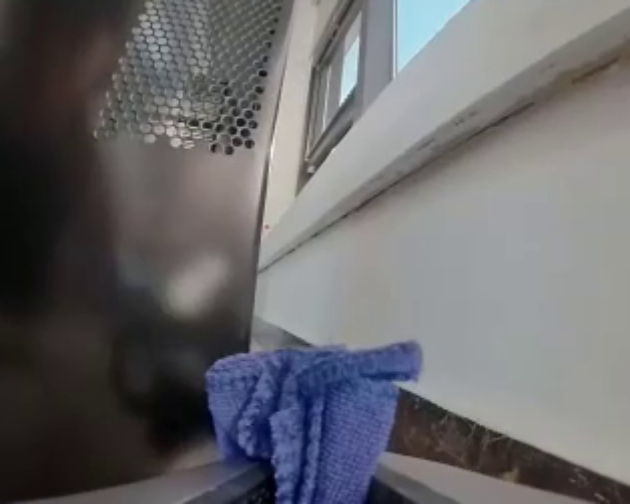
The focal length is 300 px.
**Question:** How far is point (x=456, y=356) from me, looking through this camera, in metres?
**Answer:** I'd estimate 0.195 metres.

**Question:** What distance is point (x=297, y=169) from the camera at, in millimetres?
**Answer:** Around 2027 millimetres.

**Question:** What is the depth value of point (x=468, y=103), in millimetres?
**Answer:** About 188 millimetres.

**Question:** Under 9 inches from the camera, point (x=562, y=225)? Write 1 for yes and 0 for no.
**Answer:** 1

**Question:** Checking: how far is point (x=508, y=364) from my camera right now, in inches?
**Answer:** It's roughly 6.0 inches from the lens.

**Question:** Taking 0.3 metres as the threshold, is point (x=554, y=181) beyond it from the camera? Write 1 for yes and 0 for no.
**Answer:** 0

